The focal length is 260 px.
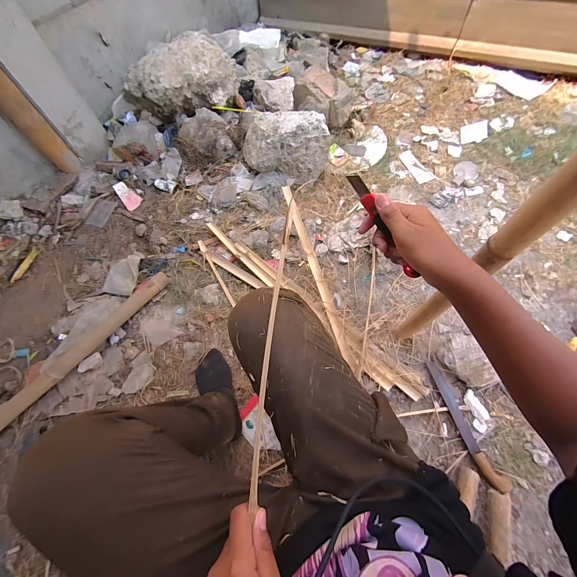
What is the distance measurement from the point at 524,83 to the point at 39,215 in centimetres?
221.1

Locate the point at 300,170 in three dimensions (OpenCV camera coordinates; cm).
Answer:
(4.7, -46.4, 101.8)

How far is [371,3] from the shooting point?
4.381 ft

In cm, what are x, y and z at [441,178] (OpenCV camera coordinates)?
(64.2, -46.1, 108.8)

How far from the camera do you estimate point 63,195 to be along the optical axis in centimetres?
104.4

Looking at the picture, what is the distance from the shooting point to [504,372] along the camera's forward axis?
11.81 inches

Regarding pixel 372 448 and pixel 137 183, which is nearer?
pixel 372 448

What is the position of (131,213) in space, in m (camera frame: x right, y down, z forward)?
(-0.625, -0.299, 1.037)

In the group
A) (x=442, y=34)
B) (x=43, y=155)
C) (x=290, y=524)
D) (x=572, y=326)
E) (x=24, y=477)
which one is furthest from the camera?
(x=442, y=34)

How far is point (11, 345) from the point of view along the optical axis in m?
0.813

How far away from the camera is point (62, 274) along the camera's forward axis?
94.0cm

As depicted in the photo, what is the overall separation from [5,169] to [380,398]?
58.45 inches

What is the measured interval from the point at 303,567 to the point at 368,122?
4.769ft

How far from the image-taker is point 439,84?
1276 mm

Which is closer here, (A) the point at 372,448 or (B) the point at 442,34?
(A) the point at 372,448

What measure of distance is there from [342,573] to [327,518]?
5.2 cm

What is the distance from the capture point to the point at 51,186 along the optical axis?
1070 mm

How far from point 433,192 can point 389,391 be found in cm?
81.8

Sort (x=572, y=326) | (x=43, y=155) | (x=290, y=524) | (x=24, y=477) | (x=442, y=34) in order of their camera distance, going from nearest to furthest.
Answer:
(x=24, y=477) → (x=290, y=524) → (x=572, y=326) → (x=43, y=155) → (x=442, y=34)

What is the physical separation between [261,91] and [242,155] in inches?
11.87

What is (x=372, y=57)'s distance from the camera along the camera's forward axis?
1.408 meters

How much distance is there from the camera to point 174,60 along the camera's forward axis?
3.366 feet
